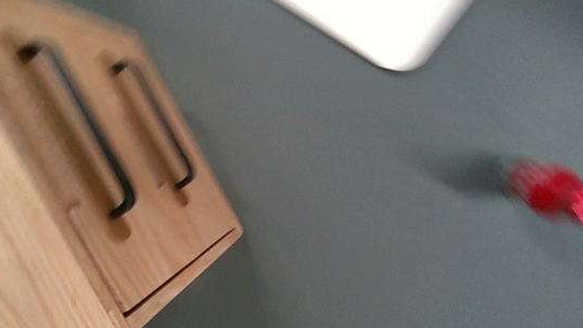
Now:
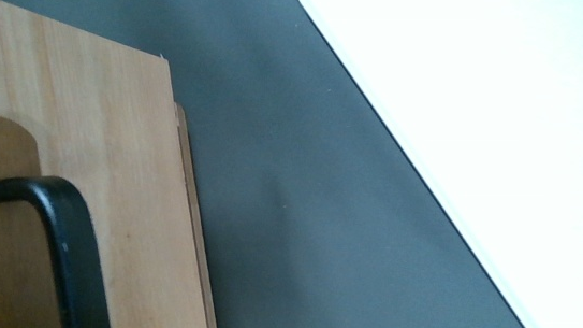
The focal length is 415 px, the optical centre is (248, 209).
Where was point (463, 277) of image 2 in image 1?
[335, 56]
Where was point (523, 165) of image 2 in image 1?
out of view
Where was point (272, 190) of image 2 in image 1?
[212, 58]
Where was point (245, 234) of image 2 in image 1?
[205, 95]
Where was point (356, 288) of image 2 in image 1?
[283, 93]
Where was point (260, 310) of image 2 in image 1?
[231, 139]
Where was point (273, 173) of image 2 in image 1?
[208, 47]
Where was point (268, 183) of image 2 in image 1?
[208, 54]
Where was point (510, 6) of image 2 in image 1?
out of view
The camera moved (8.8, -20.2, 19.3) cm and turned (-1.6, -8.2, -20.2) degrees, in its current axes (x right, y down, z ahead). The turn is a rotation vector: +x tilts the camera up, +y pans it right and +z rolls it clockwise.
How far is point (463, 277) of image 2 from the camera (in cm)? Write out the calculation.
Match in image 1: (335, 56)
Lens distortion: small
Corrected for the turn = (335, 56) rotated by (1.6, 8.2, 20.2) degrees = (453, 88)
Parallax in y = 88 - 277 = -189 px
Pixels from centre = 88 - 209 = -121 px
Depth = (focal length × move down - pixels from centre × move ahead) / parallax = (415 × (-20.2) - (-121) × 19.3) / (-189) = (-8383 - (-2335.3)) / (-189) = -6047.7 / (-189) = 32.0 cm
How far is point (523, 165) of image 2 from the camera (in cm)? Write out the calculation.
Match in image 1: out of view, so can't triangulate
Depth by eye ≈ 29.1 cm
